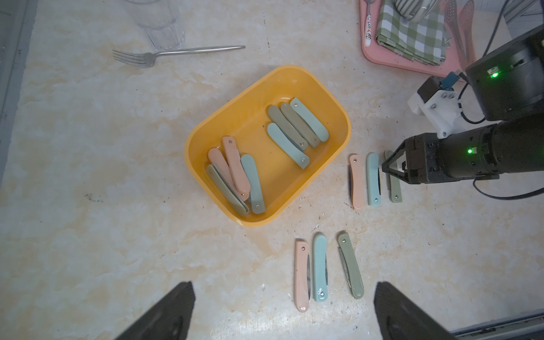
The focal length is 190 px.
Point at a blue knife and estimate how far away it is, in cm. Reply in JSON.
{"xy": [373, 180], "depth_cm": 35.9}
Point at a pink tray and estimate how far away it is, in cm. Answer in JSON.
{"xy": [371, 56], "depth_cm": 42.6}
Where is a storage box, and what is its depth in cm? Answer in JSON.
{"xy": [253, 97], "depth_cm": 31.8}
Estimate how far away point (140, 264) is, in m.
0.27
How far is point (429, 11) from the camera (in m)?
0.43
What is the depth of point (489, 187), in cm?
41.3
